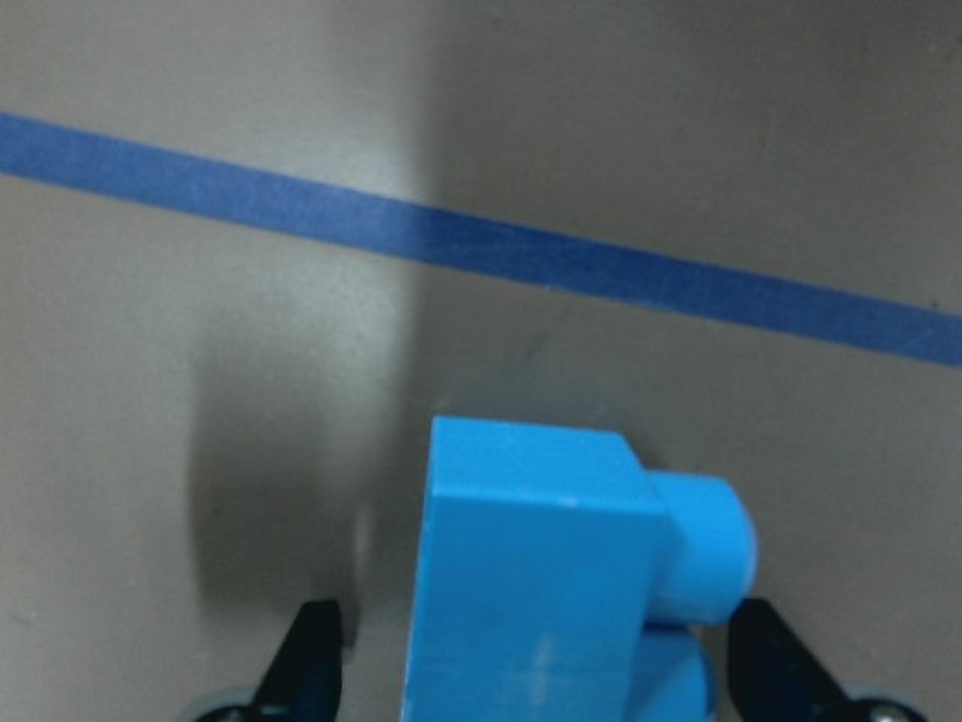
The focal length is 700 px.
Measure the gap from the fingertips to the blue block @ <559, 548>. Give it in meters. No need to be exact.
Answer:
0.06 meters
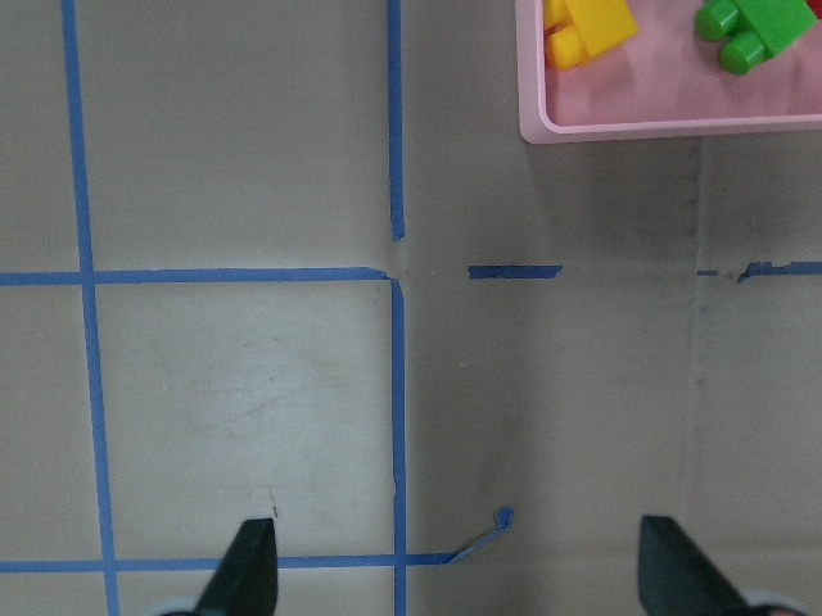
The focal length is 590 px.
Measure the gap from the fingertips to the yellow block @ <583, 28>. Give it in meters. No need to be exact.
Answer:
0.38 meters
